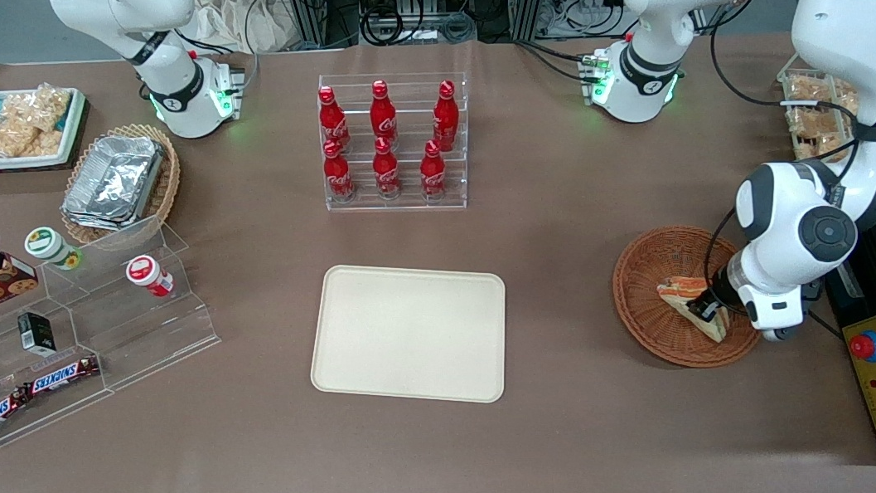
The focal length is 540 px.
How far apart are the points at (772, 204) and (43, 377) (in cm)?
125.7
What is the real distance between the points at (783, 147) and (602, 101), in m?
0.41
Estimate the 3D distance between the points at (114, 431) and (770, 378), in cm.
125.2
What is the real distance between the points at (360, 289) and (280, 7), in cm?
154.9
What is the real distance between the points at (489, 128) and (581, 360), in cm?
56.7
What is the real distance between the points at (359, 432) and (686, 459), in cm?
59.9
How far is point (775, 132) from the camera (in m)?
1.23
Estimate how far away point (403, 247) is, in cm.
116.1
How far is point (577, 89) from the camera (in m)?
1.30
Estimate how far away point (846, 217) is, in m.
0.66
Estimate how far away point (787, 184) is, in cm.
71.7
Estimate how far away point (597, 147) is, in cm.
123.3
